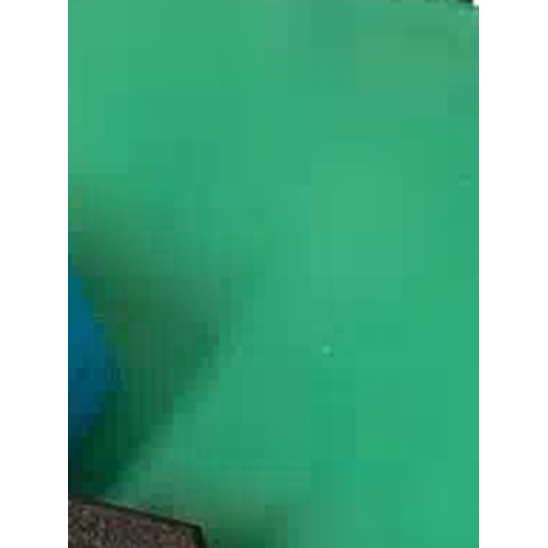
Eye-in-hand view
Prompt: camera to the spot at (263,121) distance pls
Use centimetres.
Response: 37.5 centimetres

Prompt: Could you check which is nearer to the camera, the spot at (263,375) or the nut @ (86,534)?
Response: the nut @ (86,534)

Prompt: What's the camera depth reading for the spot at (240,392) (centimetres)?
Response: 26.3 centimetres

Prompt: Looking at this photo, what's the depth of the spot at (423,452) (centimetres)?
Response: 24.5 centimetres

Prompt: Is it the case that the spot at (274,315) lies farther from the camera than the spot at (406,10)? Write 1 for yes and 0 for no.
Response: 0

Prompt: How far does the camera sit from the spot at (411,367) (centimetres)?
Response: 27.0 centimetres

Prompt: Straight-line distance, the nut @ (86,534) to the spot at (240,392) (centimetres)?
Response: 9.9 centimetres

